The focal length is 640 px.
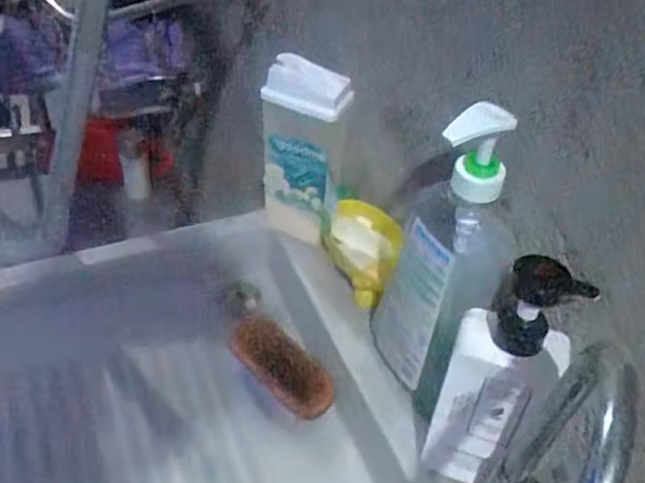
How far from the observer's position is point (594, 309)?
1.430 ft

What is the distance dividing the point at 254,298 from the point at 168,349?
0.14 metres

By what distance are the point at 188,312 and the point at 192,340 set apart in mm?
45

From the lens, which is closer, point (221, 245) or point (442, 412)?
point (442, 412)

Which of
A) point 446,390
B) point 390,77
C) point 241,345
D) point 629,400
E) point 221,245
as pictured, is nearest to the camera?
point 629,400

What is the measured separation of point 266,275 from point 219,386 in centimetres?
16.0

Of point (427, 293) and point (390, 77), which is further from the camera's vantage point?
point (390, 77)

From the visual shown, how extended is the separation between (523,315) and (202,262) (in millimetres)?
440

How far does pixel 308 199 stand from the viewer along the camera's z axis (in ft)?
2.29

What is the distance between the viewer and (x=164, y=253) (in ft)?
2.47

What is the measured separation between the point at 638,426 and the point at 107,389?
49.4 centimetres

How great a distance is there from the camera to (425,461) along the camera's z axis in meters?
0.54

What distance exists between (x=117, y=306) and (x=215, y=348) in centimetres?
12.5

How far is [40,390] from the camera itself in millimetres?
650

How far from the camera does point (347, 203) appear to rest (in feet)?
2.37

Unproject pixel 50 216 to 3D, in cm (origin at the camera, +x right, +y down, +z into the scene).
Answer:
(-29.1, -2.6, 68.7)

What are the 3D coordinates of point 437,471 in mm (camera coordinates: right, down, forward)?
(97, 193, 540)

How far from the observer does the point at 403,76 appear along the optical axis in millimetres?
625

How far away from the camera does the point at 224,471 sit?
0.62 meters

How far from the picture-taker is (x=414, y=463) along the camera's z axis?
0.57m

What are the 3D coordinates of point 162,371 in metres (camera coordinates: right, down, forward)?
(-0.170, 0.138, 0.681)

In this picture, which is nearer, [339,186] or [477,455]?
[477,455]

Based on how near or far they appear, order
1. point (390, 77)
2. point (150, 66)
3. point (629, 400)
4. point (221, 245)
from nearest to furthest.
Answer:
point (629, 400)
point (390, 77)
point (221, 245)
point (150, 66)
